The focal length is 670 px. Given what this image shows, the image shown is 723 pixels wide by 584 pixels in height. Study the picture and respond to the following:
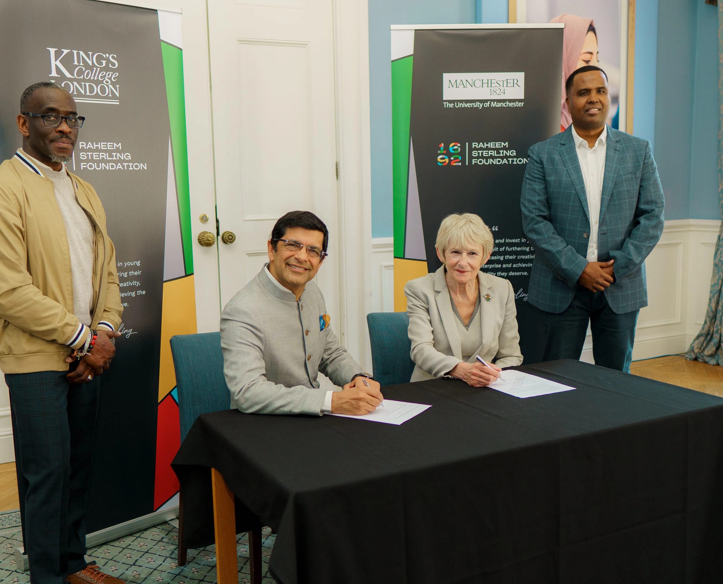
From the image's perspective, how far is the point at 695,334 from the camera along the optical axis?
527 centimetres

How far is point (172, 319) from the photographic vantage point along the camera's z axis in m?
2.65

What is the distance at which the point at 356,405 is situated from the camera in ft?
5.56

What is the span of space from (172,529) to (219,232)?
1475 mm

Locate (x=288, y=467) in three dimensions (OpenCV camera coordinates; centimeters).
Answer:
(-15, 37, 138)

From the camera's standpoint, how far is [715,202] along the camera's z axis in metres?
5.07

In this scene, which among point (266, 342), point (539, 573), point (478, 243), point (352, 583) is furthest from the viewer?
point (478, 243)

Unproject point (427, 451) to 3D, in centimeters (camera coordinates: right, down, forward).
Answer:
(14, 35, 146)

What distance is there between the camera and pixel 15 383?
1.91 m

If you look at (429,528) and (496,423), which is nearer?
(429,528)

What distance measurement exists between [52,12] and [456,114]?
1907 millimetres

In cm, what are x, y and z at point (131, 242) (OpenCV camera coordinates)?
(-86, -19, 248)

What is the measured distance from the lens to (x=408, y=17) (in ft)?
12.9

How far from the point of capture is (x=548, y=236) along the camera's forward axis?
2.98m

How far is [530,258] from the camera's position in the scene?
3.58 meters

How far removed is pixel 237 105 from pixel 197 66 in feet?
0.89

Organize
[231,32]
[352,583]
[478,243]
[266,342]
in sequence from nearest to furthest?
[352,583], [266,342], [478,243], [231,32]

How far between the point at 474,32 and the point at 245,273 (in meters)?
1.70

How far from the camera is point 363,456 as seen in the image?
1.43 meters

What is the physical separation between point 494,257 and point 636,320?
81cm

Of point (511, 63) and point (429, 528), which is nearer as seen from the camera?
point (429, 528)

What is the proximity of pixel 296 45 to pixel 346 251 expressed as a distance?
44.8 inches

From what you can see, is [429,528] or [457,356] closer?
[429,528]
